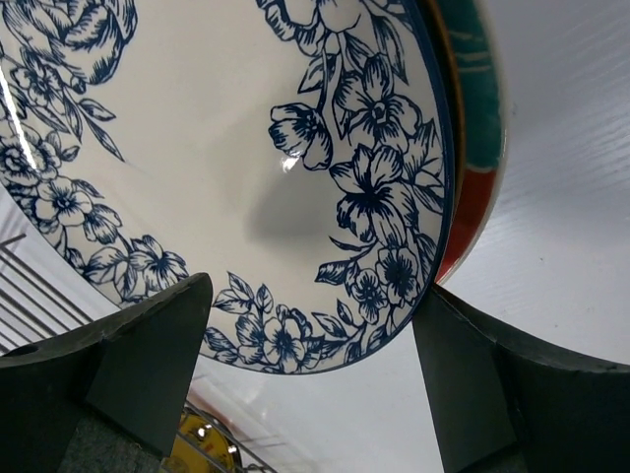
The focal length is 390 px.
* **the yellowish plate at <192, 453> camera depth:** 37.1 cm
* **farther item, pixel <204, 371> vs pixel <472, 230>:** pixel <204, 371>
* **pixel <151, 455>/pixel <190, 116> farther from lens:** pixel <190, 116>
